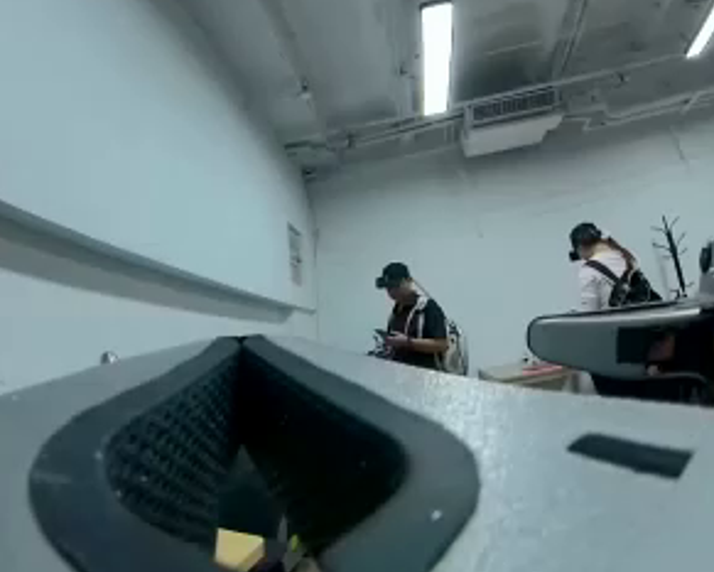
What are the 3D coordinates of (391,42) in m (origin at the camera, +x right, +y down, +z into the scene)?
(0.367, -1.778, 2.476)

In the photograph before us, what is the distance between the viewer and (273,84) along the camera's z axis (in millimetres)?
2654

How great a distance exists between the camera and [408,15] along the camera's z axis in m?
2.547

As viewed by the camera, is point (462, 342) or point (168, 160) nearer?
point (168, 160)

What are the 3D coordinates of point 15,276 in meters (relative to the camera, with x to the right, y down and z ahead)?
(-1.033, 0.054, 0.868)

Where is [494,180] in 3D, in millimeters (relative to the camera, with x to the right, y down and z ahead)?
(1594, -1101, 4228)

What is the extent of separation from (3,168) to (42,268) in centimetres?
42.1

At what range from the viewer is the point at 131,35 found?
118.3 cm

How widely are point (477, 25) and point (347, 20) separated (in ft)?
4.127

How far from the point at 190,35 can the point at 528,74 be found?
354.0cm

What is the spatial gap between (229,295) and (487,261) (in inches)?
110.54

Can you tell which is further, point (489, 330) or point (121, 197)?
point (489, 330)

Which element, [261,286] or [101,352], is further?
[261,286]

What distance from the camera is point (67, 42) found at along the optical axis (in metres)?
0.822

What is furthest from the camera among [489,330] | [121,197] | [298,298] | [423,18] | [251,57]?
[489,330]

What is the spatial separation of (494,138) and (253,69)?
2589 millimetres

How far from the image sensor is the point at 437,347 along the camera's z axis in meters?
2.494

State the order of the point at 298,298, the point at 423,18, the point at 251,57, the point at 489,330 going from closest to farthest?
the point at 423,18, the point at 251,57, the point at 298,298, the point at 489,330

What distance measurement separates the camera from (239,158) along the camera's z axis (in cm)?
238.5

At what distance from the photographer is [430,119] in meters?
3.726

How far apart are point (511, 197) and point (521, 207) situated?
15.0cm

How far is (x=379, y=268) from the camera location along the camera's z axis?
423.9cm

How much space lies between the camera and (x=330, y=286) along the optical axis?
4.259 metres
